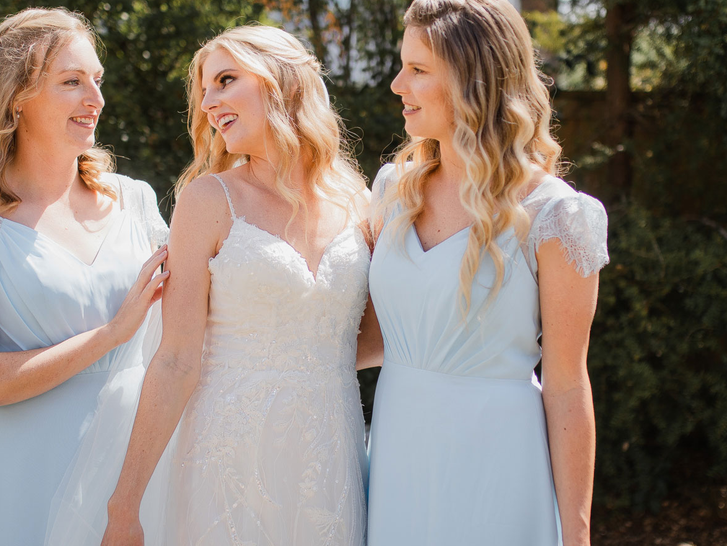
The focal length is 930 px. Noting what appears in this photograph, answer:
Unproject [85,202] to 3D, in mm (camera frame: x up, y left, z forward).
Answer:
(203, 803, 2672)

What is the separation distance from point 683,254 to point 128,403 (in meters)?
3.08

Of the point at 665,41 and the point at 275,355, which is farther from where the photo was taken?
the point at 665,41

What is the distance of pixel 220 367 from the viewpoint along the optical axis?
92.4 inches

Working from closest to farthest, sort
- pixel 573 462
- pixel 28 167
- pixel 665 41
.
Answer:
pixel 573 462, pixel 28 167, pixel 665 41

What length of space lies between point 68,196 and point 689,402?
11.2ft

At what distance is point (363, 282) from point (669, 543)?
10.7 ft

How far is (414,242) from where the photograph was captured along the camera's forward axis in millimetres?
2357

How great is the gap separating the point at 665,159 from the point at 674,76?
0.49m

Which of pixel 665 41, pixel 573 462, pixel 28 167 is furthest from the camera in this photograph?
pixel 665 41

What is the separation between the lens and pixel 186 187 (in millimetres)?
2390

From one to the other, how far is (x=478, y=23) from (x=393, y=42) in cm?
302

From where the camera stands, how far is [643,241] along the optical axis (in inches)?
182

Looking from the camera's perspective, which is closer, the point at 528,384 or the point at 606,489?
the point at 528,384

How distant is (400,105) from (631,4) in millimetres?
1496

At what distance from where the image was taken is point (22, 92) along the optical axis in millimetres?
2458

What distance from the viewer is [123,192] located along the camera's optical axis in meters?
2.82

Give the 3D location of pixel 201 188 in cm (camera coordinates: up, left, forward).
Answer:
(21, 41, 235)

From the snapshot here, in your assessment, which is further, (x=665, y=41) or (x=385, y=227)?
(x=665, y=41)

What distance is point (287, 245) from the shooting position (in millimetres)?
2340

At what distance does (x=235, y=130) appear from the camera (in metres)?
2.42

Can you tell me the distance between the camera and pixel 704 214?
199 inches

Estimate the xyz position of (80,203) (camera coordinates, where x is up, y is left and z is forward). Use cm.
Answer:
(20, 81, 265)
